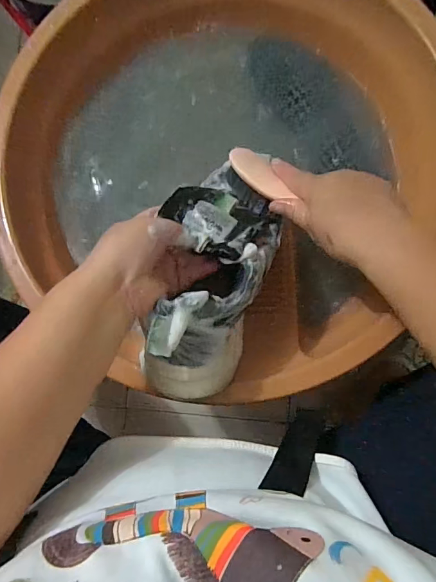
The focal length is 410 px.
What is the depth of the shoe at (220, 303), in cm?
36.3
